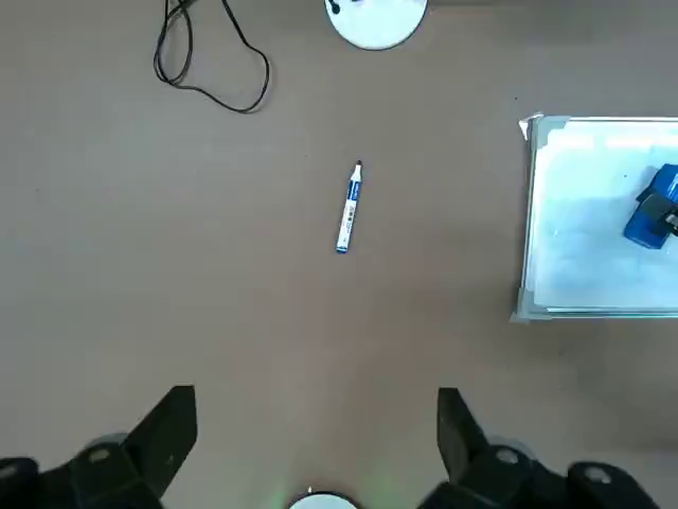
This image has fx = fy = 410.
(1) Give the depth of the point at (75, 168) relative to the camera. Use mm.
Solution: Approx. 607 mm.
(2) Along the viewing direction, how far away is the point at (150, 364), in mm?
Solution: Approx. 660 mm.
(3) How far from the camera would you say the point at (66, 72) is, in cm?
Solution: Approx. 58.2 cm.
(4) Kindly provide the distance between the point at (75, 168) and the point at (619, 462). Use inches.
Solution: Approx. 38.6 in.
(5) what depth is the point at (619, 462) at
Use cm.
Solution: Approx. 67.6 cm.
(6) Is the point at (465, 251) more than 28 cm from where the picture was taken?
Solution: Yes.
